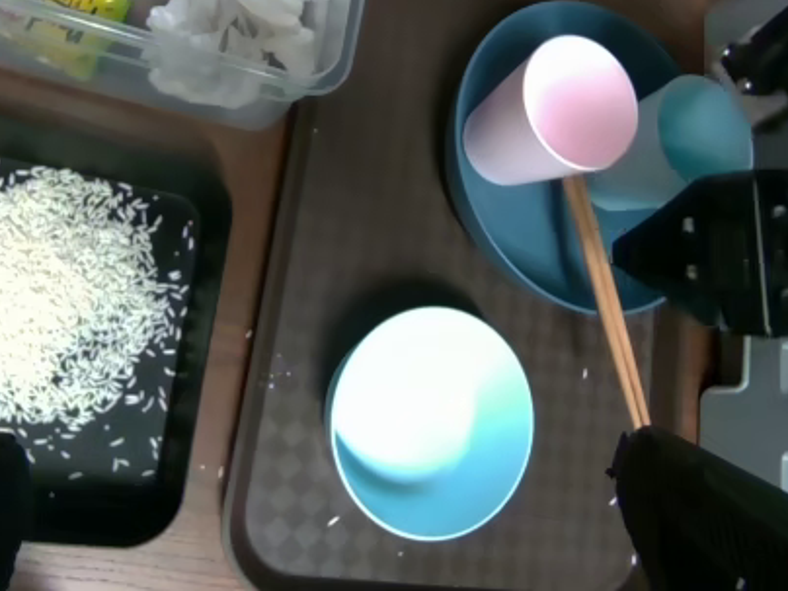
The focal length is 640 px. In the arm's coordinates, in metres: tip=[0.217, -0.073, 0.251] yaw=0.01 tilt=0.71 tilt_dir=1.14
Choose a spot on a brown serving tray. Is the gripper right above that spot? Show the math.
Brown serving tray: at (371, 121)
Going straight down, the gripper lands at: (150, 382)
Offset right in the picture ≈ 0.127 m
Offset up in the picture ≈ 0.159 m
Picture right, in the arm's axes = (cos(yaw), sin(yaw)) = (cos(0.01), sin(0.01)) = (1.000, 0.010)
Picture up, in the arm's axes = (-sin(yaw), cos(yaw)) = (-0.010, 1.000)
Move = offset right * picture right + offset up * picture up = 0.127 * (1.000, 0.010) + 0.159 * (-0.010, 1.000) = (0.125, 0.160) m
Target = tip + move = (0.217, -0.073) + (0.125, 0.160) = (0.342, 0.087) m
Distance to move = sqrt(0.125^2 + 0.160^2) = 0.203 m
Lined up (within 0.02 m)? 0.203 >= 0.02, so no
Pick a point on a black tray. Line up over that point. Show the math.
Black tray: at (186, 375)
Going straight down, the gripper lands at: (150, 382)
Offset right in the picture ≈ 0.018 m
Offset up in the picture ≈ 0.004 m
Picture right, in the arm's axes = (cos(yaw), sin(yaw)) = (cos(0.01), sin(0.01)) = (1.000, 0.010)
Picture up, in the arm's axes = (-sin(yaw), cos(yaw)) = (-0.010, 1.000)
Move = offset right * picture right + offset up * picture up = 0.018 * (1.000, 0.010) + 0.004 * (-0.010, 1.000) = (0.018, 0.004) m
Target = tip + move = (0.217, -0.073) + (0.018, 0.004) = (0.235, -0.069) m
Distance to move = sqrt(0.018^2 + 0.004^2) = 0.018 m
Lined up before moving (within 0.02 m)? 0.018 < 0.02, so yes
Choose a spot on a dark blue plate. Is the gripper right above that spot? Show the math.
Dark blue plate: at (519, 238)
Going straight down, the gripper lands at: (150, 382)
Offset right in the picture ≈ 0.230 m
Offset up in the picture ≈ 0.091 m
Picture right, in the arm's axes = (cos(yaw), sin(yaw)) = (cos(0.01), sin(0.01)) = (1.000, 0.010)
Picture up, in the arm's axes = (-sin(yaw), cos(yaw)) = (-0.010, 1.000)
Move = offset right * picture right + offset up * picture up = 0.230 * (1.000, 0.010) + 0.091 * (-0.010, 1.000) = (0.229, 0.093) m
Target = tip + move = (0.217, -0.073) + (0.229, 0.093) = (0.446, 0.020) m
Distance to move = sqrt(0.229^2 + 0.093^2) = 0.247 m
Lined up (within 0.02 m)? 0.247 >= 0.02, so no
